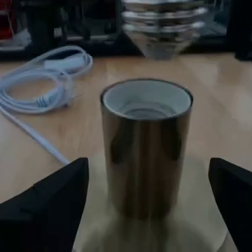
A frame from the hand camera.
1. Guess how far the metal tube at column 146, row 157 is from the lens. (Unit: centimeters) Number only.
10.7
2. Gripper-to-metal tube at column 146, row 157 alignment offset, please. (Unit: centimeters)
left 0.1; up 0.6
